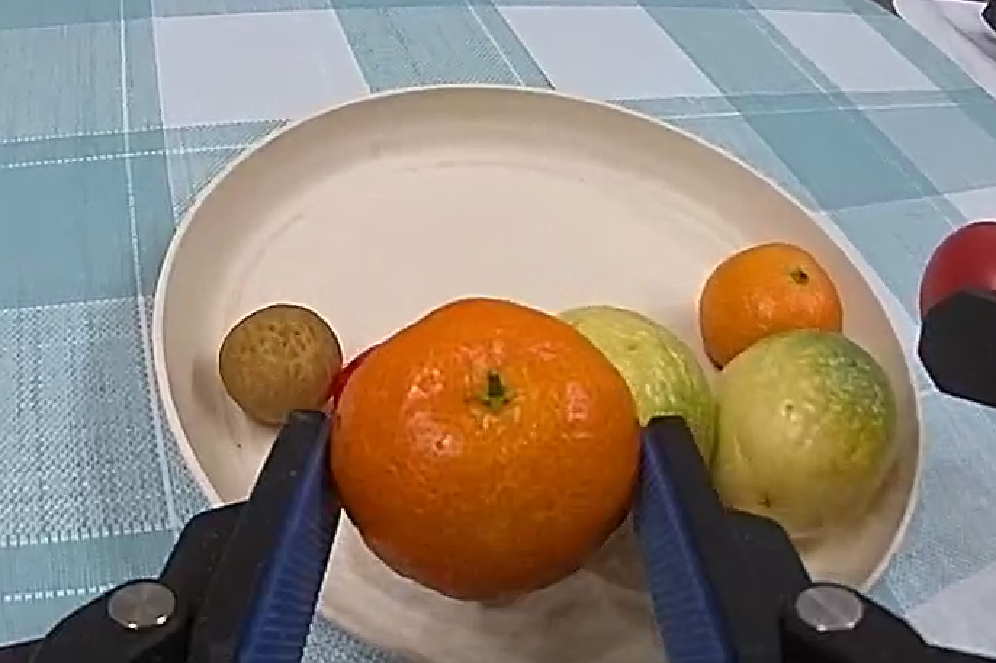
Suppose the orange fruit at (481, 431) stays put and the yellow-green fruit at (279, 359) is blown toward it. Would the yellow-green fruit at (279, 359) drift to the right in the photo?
yes
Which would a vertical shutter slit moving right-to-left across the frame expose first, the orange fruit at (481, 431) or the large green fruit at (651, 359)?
the large green fruit
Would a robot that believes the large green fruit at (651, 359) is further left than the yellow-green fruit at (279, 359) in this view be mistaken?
yes
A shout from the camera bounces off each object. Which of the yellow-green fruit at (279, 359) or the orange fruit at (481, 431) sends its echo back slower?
the yellow-green fruit
